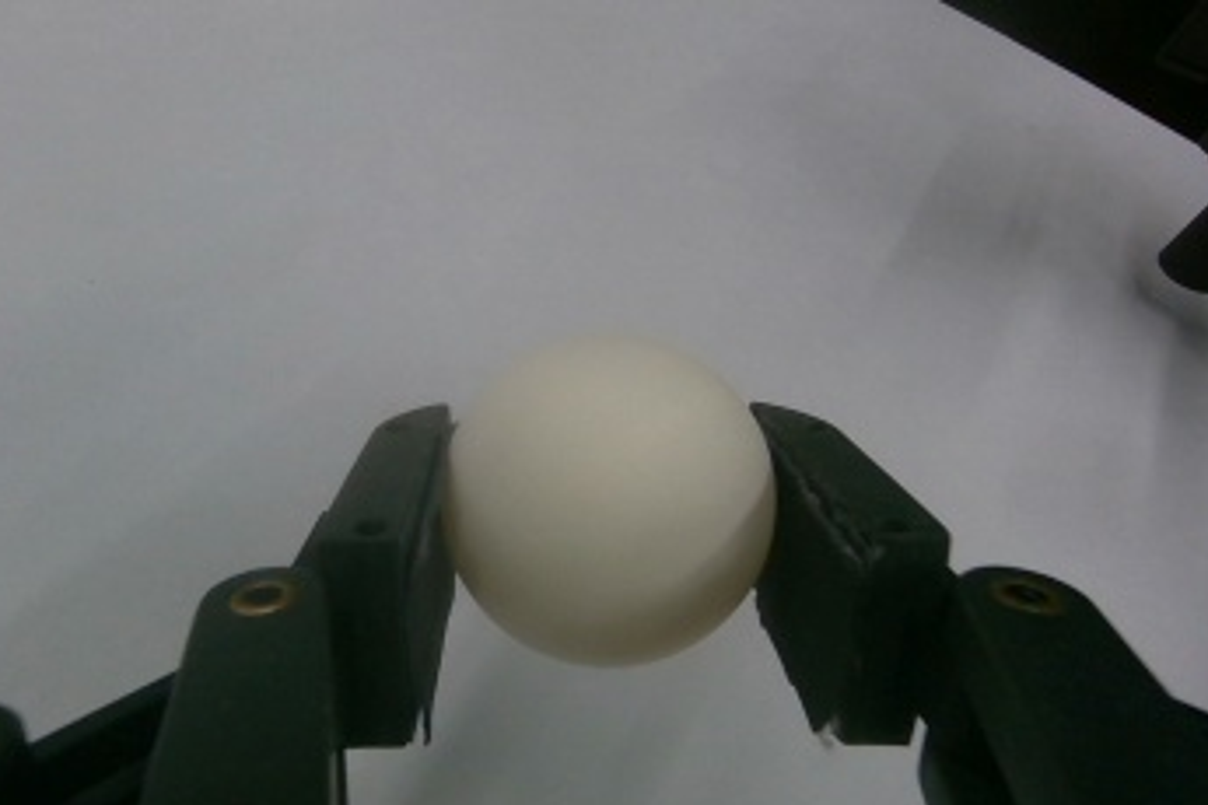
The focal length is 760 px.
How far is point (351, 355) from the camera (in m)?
0.186
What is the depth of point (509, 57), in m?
0.277
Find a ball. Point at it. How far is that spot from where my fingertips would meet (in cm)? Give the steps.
Where the fingertips would meet: at (590, 471), depth: about 11.4 cm
Ball: at (611, 498), depth: about 7.0 cm
Forward = object depth - fingertip depth = 7.0 - 11.4 = -4.4 cm
Right of the fingertips: about -0.2 cm
Down from the fingertips: about 0.0 cm
Straight-line distance = sqrt(forward^2 + right^2 + down^2) = sqrt((-4.4)^2 + (-0.2)^2 + 0.0^2) = 4.4 cm
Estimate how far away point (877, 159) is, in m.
0.301
